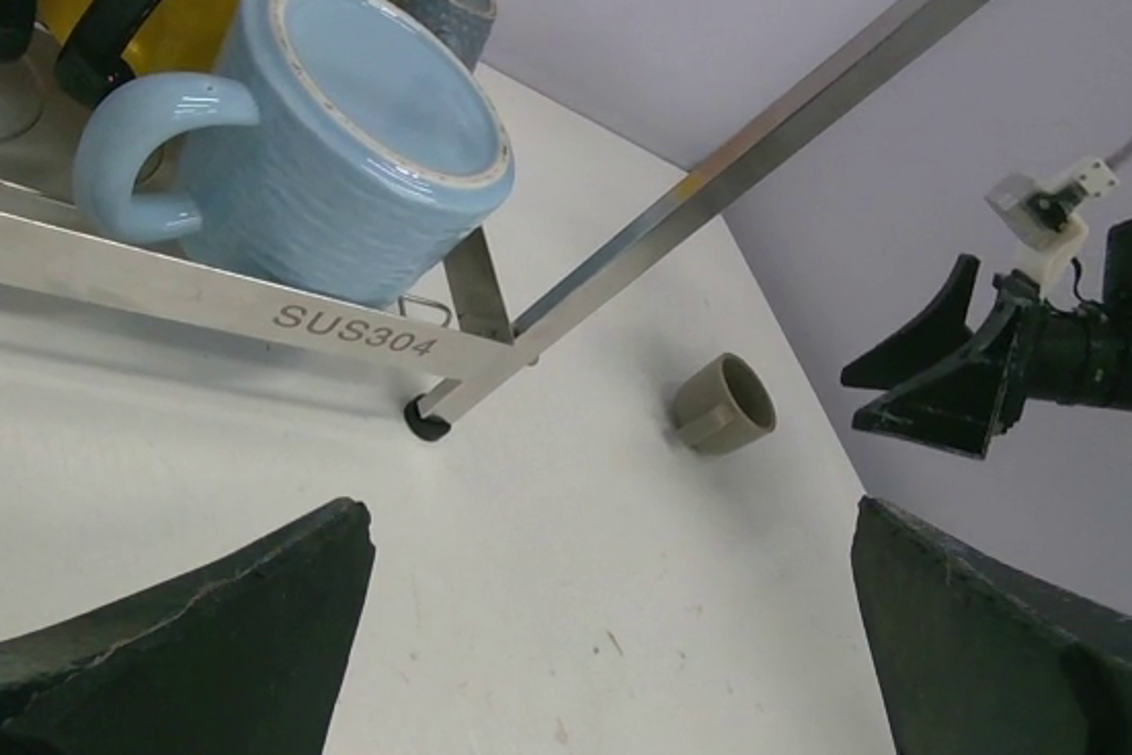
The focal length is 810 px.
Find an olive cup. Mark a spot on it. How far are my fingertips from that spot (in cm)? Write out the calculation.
Where the fingertips would meet: pixel (614, 514), depth ≈ 14.9 cm
Olive cup: pixel (724, 405), depth ≈ 54.9 cm
Forward = object depth - fingertip depth = 54.9 - 14.9 = 40.0 cm
Right of the fingertips ≈ 7.5 cm
Down from the fingertips ≈ -2.6 cm
Distance = √(forward² + right² + down²) = √(40.0² + 7.5² + (-2.6)²) = 40.8 cm
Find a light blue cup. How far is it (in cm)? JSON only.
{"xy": [368, 142], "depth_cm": 23.9}
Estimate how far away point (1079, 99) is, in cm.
75.9
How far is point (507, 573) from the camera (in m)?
0.384
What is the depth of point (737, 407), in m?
0.548
